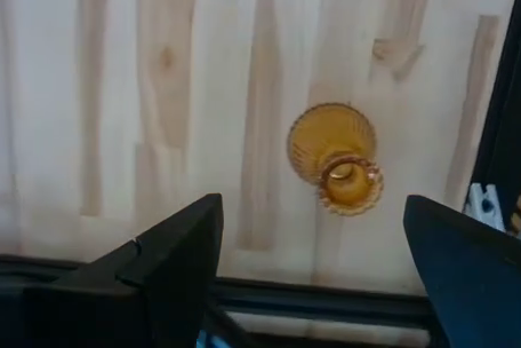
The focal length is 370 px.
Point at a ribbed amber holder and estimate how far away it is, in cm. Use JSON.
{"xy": [330, 143], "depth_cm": 26.2}
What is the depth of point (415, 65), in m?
0.266
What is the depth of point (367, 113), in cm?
27.5
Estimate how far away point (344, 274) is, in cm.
30.7
